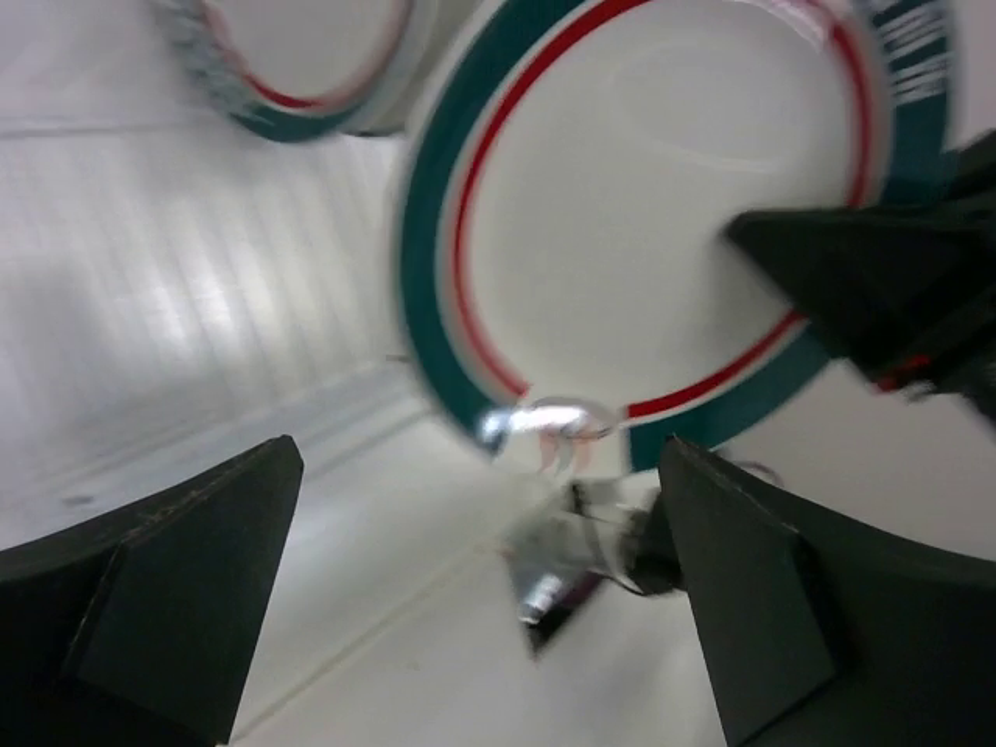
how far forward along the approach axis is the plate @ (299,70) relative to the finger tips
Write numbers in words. twenty-nine centimetres
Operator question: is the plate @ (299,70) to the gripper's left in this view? yes
